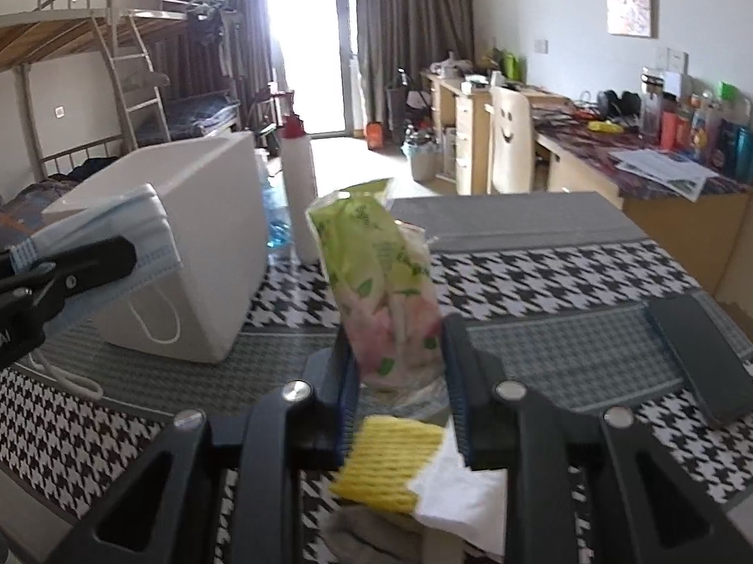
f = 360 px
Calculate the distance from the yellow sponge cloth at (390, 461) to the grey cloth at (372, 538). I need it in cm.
5.0 cm
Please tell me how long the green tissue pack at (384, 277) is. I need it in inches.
2.7 in
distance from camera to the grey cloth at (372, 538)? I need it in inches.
5.7 in
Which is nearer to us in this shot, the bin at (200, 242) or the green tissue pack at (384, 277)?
the green tissue pack
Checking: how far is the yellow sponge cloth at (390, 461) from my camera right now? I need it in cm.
18.2 cm
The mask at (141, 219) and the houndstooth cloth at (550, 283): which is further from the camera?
the houndstooth cloth
